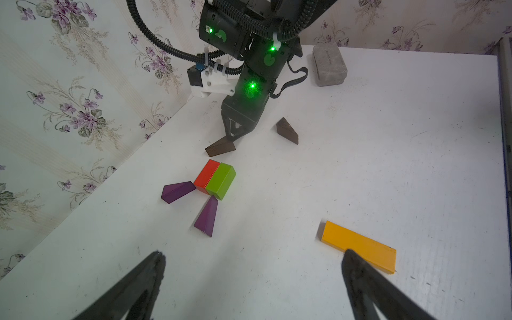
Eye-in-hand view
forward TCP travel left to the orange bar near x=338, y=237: 123 millimetres
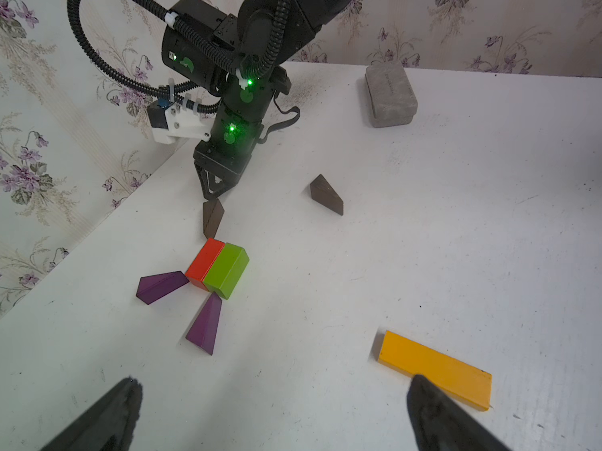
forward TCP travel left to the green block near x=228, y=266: 229 millimetres
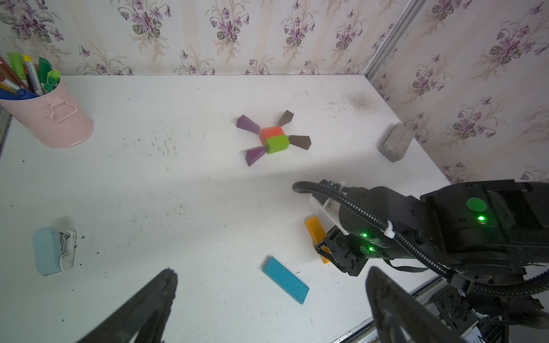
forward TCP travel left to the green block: 414 millimetres
